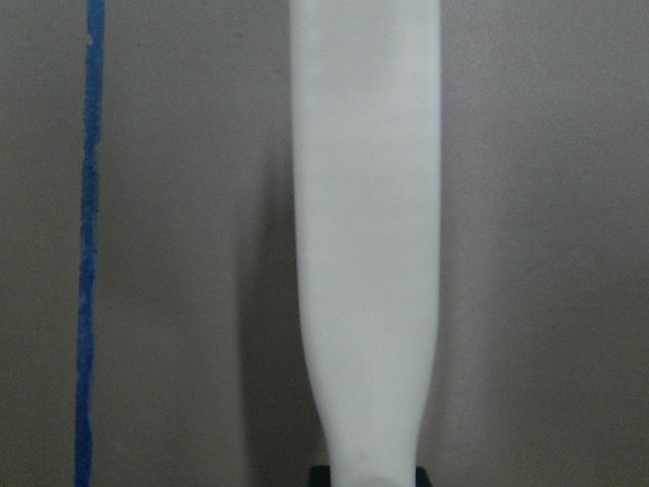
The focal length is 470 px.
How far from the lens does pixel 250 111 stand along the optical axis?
25.6 cm

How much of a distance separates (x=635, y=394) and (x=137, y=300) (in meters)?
0.27

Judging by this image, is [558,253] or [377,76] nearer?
[377,76]

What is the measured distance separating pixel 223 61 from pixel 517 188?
17.3 cm

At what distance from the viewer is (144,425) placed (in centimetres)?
25.6

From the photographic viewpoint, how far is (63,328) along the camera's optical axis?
25.7cm

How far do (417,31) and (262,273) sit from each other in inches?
6.22

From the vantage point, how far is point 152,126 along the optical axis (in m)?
0.26

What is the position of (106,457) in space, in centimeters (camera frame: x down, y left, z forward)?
(11.8, 12.0, 25.6)

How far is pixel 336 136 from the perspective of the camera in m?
0.13

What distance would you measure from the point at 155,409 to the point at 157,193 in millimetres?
118

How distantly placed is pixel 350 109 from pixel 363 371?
0.232 feet

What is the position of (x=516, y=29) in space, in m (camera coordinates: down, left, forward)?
(-0.114, -0.103, 0.252)

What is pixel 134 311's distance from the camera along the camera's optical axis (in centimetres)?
25.7

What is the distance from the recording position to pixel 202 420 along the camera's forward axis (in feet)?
0.84

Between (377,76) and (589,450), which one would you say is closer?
(377,76)

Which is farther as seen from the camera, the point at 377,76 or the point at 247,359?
the point at 247,359

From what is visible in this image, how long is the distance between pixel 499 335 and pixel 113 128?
23.8 cm

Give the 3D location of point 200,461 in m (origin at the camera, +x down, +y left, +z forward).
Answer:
(0.119, 0.068, 0.255)

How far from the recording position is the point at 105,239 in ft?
0.84

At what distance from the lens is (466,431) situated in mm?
251
